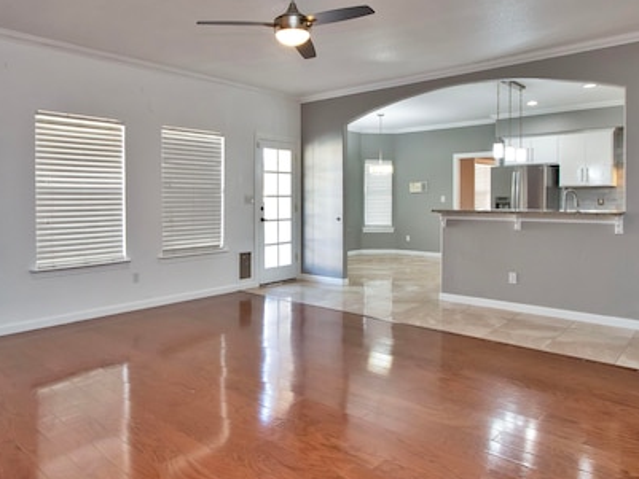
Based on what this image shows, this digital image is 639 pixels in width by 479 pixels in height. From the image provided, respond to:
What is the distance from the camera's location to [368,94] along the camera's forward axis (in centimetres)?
654

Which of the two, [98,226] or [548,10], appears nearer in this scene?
[548,10]

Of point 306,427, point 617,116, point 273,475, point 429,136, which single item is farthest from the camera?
point 429,136

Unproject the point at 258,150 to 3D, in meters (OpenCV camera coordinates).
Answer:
(-0.83, -1.23, 6.64)

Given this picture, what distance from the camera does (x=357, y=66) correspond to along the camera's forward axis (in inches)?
216

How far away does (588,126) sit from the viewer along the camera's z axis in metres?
8.01

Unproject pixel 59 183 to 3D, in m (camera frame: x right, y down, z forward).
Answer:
(-2.52, -0.55, 4.65)

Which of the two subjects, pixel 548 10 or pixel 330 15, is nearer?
pixel 330 15

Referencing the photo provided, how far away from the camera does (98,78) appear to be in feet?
15.9

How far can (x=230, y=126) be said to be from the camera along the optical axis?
6.23m

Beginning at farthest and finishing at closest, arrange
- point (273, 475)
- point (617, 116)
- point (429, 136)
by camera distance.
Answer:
point (429, 136) → point (617, 116) → point (273, 475)

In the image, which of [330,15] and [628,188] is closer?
[330,15]

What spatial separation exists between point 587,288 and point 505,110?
4.25m

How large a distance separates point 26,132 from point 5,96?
35 cm

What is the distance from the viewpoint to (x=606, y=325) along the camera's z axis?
494 cm

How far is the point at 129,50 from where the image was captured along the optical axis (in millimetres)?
4736

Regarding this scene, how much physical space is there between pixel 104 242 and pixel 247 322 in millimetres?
1716

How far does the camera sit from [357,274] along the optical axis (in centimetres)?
804

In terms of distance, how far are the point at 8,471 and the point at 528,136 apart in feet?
27.5

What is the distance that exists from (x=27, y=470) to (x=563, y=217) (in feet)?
16.2

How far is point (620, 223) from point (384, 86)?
10.2ft

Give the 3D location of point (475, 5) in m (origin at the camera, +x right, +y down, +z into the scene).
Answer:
(1.20, -1.81, 3.76)

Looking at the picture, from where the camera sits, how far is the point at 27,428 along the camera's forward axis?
269 centimetres
